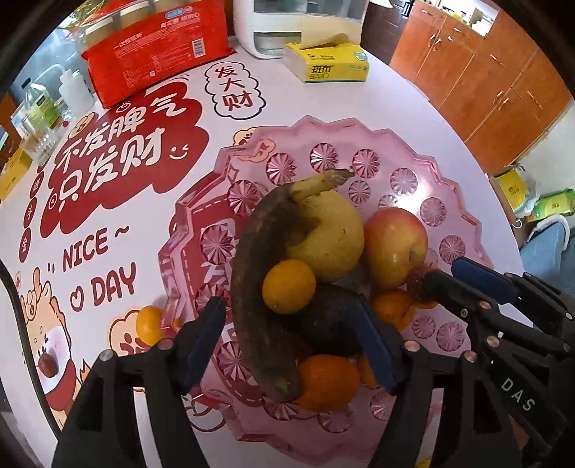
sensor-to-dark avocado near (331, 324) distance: 13.4 cm
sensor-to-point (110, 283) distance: 17.8 cm
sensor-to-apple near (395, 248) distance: 14.8 cm
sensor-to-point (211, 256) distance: 15.1 cm
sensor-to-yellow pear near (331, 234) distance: 13.9 cm
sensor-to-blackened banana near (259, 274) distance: 13.6 cm
